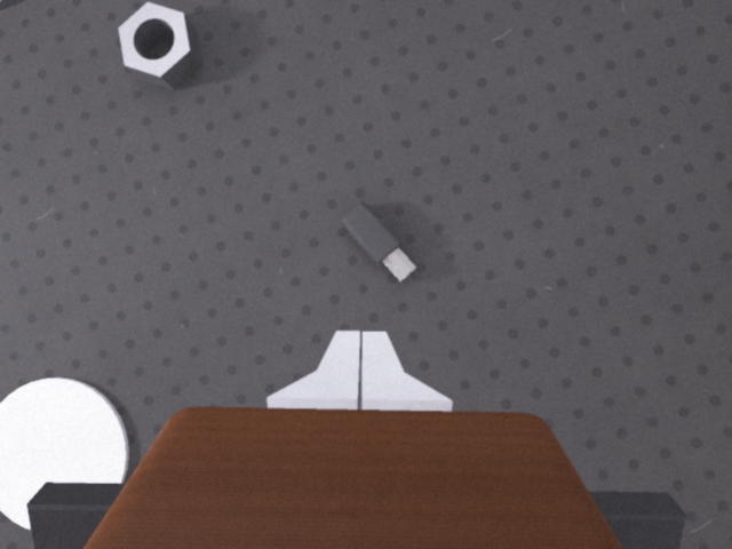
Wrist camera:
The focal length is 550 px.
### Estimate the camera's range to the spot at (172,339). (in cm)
32.2 cm

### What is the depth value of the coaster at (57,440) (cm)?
32.0 cm

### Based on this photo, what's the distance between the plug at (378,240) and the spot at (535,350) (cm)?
10.6 cm

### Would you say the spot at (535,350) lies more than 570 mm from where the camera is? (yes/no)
no

